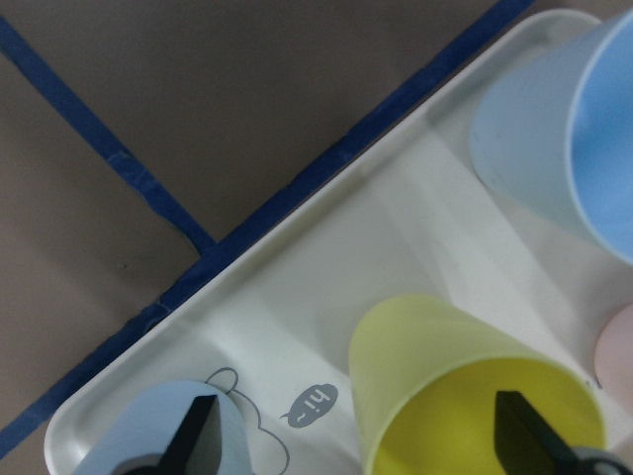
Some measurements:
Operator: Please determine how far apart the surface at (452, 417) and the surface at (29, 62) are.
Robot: 0.222 m
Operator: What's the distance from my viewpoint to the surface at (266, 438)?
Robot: 0.215 m
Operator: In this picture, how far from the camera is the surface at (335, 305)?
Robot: 0.205 m
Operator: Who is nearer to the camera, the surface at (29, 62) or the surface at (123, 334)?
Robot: the surface at (29, 62)
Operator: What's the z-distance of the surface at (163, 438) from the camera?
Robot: 0.156 m
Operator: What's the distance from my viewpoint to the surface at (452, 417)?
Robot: 0.199 m
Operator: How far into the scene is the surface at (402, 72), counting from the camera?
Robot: 0.190 m
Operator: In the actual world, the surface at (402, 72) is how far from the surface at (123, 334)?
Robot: 0.163 m
